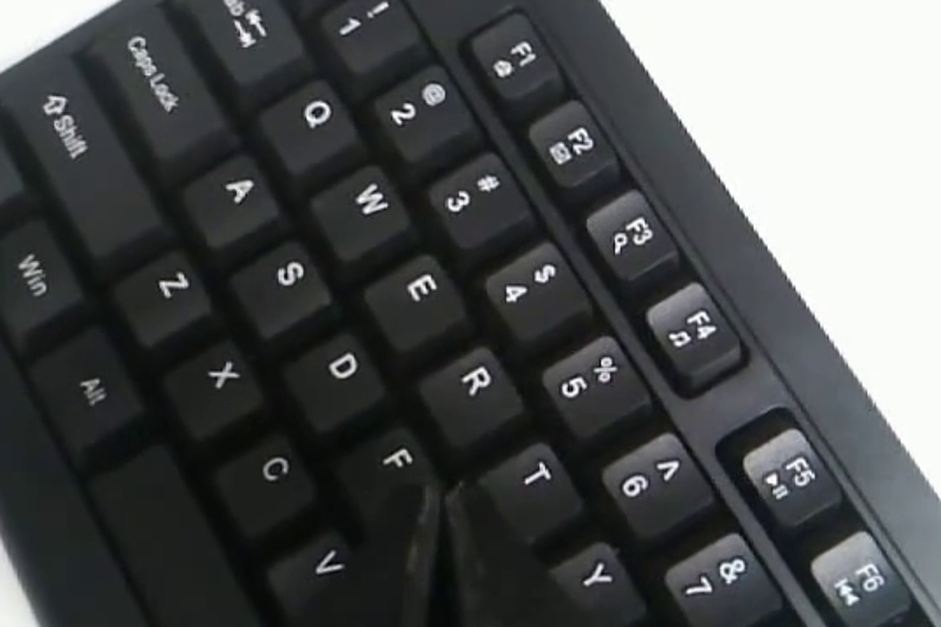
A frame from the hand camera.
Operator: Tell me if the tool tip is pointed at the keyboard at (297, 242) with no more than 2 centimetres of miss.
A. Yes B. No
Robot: B. No
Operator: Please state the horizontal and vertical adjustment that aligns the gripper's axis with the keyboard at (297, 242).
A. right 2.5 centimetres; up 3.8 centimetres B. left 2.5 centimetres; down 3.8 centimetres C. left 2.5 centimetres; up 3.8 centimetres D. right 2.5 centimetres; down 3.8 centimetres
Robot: C. left 2.5 centimetres; up 3.8 centimetres
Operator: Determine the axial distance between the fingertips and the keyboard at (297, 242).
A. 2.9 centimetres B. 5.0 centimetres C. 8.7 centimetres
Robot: B. 5.0 centimetres
